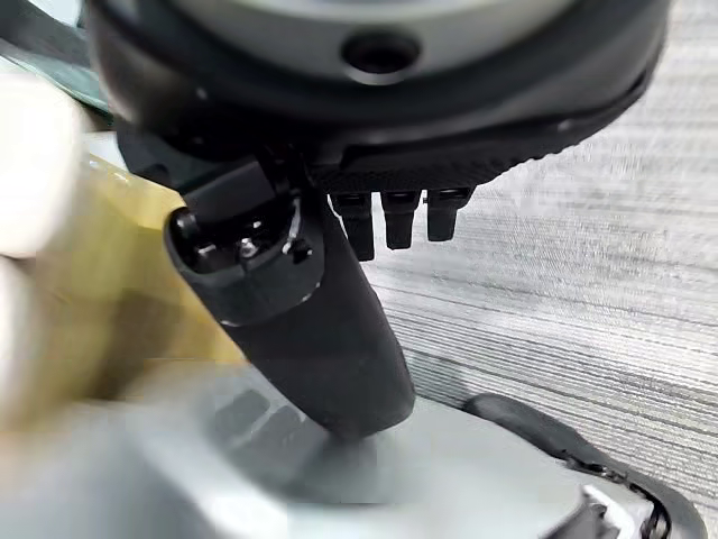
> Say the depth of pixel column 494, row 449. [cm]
approx. 14.3 centimetres
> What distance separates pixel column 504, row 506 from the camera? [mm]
approx. 111 millimetres
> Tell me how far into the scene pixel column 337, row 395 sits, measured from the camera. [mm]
approx. 89 millimetres
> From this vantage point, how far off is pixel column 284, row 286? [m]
approx. 0.059 metres
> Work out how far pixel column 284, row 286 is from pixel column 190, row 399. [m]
approx. 0.059 metres
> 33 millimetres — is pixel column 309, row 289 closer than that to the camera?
no
